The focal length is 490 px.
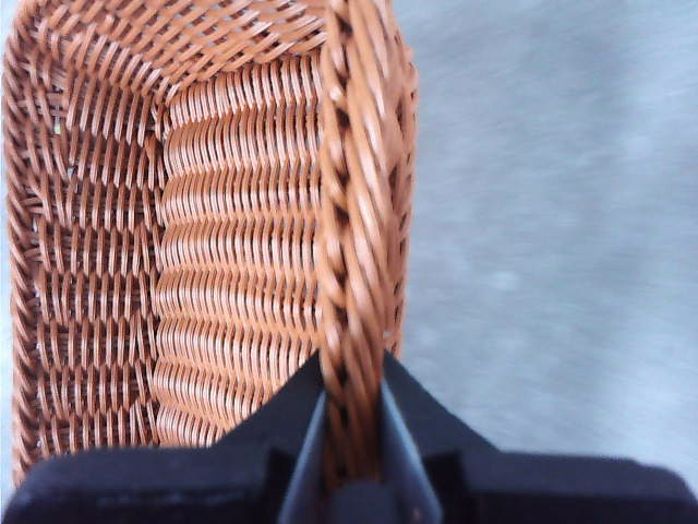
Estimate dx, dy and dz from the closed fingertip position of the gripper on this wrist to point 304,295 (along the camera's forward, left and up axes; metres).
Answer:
(0.052, 0.020, 0.013)

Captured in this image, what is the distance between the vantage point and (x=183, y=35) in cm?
20.3

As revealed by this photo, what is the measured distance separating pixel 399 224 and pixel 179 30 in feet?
0.432

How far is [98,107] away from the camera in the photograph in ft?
0.738

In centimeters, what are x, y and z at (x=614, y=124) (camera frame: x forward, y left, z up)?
(27.5, -14.3, 7.5)

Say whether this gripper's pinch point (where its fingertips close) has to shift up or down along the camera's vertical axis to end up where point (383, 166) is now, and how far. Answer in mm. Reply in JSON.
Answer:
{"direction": "up", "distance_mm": 45}

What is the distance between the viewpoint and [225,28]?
0.634 ft

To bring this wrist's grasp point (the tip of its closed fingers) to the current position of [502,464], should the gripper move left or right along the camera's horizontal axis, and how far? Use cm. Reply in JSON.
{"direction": "right", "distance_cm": 1.7}

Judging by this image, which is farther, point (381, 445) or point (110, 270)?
point (110, 270)

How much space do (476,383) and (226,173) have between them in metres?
0.175

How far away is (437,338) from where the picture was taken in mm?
285

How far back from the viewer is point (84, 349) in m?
0.221

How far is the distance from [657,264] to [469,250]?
0.316 ft

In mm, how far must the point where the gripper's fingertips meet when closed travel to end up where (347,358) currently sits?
37

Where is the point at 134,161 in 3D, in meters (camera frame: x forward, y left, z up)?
(0.240, 0.108, 0.048)

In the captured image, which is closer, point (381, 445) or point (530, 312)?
point (381, 445)

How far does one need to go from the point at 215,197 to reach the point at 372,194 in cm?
14.1

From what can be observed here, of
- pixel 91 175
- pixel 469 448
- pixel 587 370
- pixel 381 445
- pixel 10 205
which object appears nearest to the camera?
pixel 469 448

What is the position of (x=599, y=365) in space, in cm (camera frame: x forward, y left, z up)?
(26.1, -12.8, -5.5)

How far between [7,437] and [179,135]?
0.274 metres

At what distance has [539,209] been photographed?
0.279 meters

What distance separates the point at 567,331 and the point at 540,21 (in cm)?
18.3

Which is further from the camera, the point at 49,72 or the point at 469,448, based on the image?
the point at 49,72

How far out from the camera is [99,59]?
0.216 meters

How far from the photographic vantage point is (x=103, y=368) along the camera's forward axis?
226mm

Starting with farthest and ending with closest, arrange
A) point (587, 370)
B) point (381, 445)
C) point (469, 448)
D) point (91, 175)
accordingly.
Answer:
point (587, 370), point (91, 175), point (381, 445), point (469, 448)

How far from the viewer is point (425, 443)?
8.2 centimetres
